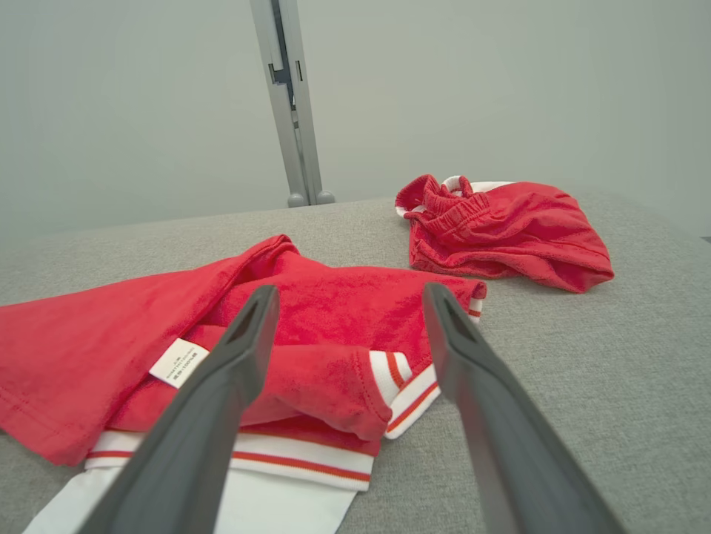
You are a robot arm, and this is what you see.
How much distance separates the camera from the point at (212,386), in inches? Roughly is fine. It's 3 inches away.
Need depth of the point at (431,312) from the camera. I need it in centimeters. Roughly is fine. Depth: 10 centimeters.
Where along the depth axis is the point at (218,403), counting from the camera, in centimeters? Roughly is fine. It's roughly 7 centimeters from the lens.
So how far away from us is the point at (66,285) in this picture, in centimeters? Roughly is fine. I'd say 35 centimeters.
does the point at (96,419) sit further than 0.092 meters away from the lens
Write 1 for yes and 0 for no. 1
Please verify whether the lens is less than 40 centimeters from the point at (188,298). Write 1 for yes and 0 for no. 1
